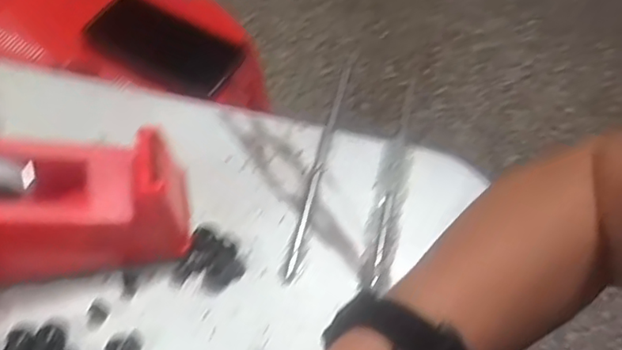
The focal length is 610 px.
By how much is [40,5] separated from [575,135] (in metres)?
1.11

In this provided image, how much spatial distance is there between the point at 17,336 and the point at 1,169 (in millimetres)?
95

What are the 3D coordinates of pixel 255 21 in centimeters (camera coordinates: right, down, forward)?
(-13.9, -38.0, 151.1)

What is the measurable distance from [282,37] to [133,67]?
92.8 centimetres

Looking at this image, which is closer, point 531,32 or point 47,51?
point 47,51

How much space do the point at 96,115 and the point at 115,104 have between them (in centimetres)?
1.5

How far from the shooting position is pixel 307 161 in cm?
40.8

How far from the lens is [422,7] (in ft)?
4.88

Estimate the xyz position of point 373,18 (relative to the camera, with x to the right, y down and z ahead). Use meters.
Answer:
(0.153, -0.384, 1.495)

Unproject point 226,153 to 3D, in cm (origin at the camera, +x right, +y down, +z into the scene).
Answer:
(-5.7, -1.5, 41.1)

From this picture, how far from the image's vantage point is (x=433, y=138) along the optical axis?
129.6 centimetres

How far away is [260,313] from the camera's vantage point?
351mm

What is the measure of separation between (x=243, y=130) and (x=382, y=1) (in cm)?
111.8

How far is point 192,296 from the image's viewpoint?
0.35 meters

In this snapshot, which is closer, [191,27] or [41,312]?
[41,312]

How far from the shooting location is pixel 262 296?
356mm

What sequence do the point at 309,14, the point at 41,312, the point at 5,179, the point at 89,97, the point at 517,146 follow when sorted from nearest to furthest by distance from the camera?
the point at 5,179, the point at 41,312, the point at 89,97, the point at 517,146, the point at 309,14

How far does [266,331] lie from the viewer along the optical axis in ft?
1.14

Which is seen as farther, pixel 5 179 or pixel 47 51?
pixel 47 51

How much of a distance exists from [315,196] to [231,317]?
9.3 centimetres

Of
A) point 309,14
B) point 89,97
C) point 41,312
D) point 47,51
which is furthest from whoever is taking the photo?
point 309,14

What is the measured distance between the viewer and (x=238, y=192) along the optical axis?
39.6 centimetres

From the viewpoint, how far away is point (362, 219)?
385 millimetres
